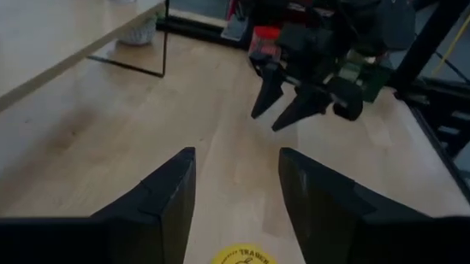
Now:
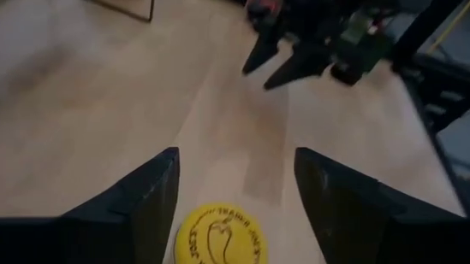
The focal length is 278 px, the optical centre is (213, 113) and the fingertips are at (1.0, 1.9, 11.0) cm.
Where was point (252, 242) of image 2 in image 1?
out of view
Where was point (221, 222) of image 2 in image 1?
[243, 262]
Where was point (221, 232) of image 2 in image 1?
out of view
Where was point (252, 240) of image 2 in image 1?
out of view
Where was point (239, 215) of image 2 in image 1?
[258, 255]
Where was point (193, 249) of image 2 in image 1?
out of view
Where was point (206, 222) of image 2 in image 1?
[230, 263]
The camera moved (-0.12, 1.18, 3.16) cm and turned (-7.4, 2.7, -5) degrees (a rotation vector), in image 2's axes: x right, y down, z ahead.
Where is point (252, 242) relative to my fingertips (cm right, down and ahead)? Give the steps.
In image 1: out of view, so can't triangulate
Estimated depth: about 14.7 cm
Right of the camera = (x - centre x) * depth / focal length = (252 - 213) * 14.7 / 278 = 2.1 cm
Down from the camera = (y - centre y) * depth / focal length = (242 - 113) * 14.7 / 278 = 6.8 cm
From the fingertips = (right, down, depth) - fingertips = (2.1, 6.8, 14.7) - (1.0, 1.9, 11.0) = (1.1, 4.9, 3.7) cm
Between the fingers? no
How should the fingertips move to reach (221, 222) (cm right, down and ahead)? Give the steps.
In image 1: (243, 262)
Lens distortion: small
Without the rotation = (243, 262) rotated by (7.4, -2.7, 5) degrees = (218, 220)
Parallax in x = 218 - 221 = -3 px, too small to triangulate
Estimated depth: about 14.9 cm
Right of the camera = (x - centre x) * depth / focal length = (221 - 213) * 14.9 / 278 = 0.4 cm
Down from the camera = (y - centre y) * depth / focal length = (222 - 113) * 14.9 / 278 = 5.8 cm
From the fingertips = (right, down, depth) - fingertips = (0.4, 5.8, 14.9) - (1.0, 1.9, 11.0) = (-0.6, 3.9, 3.9) cm
Between the fingers? no
